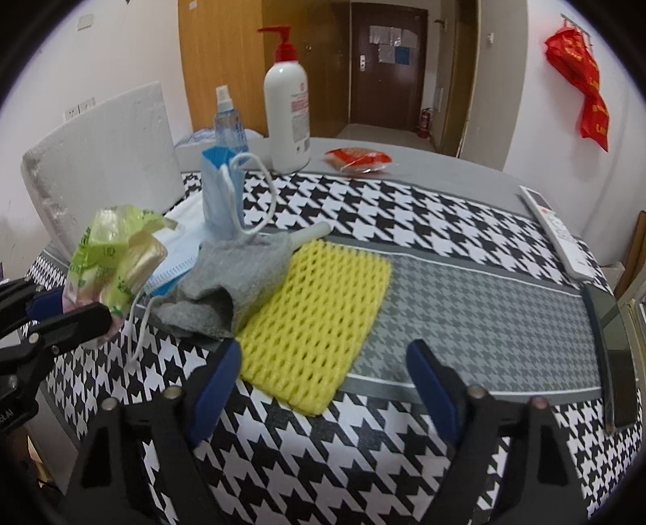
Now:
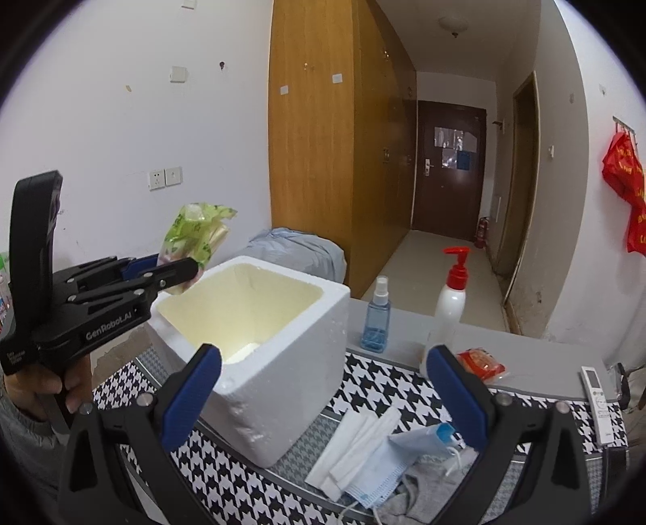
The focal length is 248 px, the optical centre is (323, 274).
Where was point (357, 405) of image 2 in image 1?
hidden
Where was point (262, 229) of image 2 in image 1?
[183, 135]
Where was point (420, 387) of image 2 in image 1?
[272, 181]
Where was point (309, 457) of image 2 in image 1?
hidden
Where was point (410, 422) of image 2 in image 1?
[246, 210]
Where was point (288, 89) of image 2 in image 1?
[196, 3]
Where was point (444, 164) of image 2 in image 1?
[381, 59]
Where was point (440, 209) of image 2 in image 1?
[379, 102]
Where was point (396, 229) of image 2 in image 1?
[330, 121]
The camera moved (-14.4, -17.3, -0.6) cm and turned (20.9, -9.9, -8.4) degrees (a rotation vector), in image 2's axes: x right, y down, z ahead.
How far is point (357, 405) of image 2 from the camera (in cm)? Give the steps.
In image 1: hidden, so can't triangulate
Depth by eye ≈ 29.9 cm
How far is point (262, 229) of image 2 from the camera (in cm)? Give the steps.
In image 1: (183, 135)
Lens distortion: too large to triangulate
Depth by eye ≈ 160.3 cm
